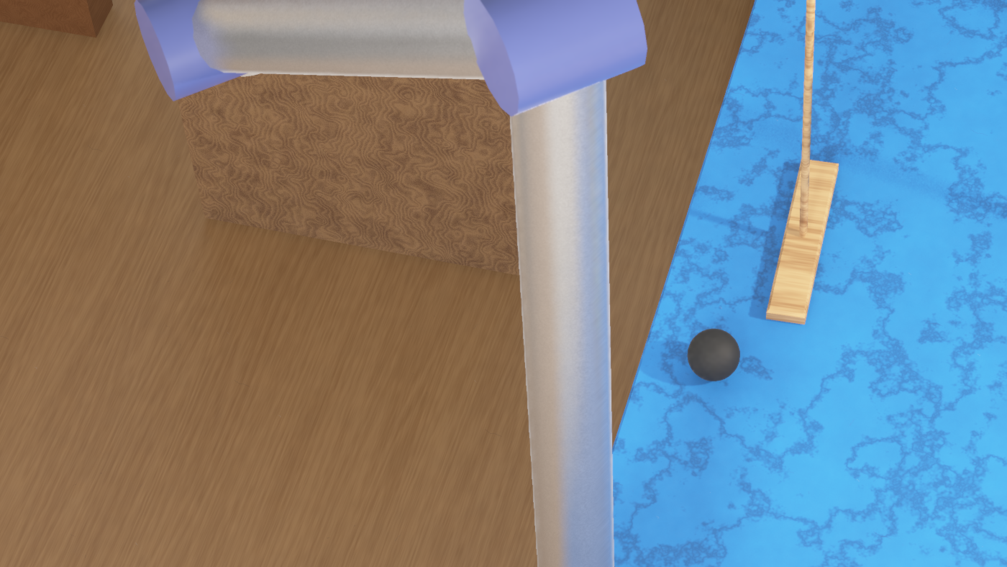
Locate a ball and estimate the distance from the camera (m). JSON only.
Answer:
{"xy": [713, 355], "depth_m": 2.042}

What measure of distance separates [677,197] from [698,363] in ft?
4.554

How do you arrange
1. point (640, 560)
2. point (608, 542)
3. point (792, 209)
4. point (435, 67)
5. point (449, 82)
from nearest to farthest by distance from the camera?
point (435, 67), point (608, 542), point (640, 560), point (792, 209), point (449, 82)

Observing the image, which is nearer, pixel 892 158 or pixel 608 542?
pixel 608 542

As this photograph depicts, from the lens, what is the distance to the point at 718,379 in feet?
6.742

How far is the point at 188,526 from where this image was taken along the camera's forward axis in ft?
10.361

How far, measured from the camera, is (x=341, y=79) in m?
3.162

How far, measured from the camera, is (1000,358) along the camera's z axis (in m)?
2.067

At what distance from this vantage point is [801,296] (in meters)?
2.102

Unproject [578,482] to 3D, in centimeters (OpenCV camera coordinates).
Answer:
(4.3, 11.5, 157.9)

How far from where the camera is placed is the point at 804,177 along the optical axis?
2.082m

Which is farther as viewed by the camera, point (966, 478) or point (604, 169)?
point (966, 478)

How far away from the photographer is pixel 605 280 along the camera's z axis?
1443mm

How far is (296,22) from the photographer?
1.447m

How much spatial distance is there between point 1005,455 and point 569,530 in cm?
51.1

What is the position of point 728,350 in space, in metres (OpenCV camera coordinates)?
(0.169, 0.050, 2.045)

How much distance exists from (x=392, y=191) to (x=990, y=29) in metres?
1.155

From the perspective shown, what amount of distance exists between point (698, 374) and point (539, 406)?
54.5 cm
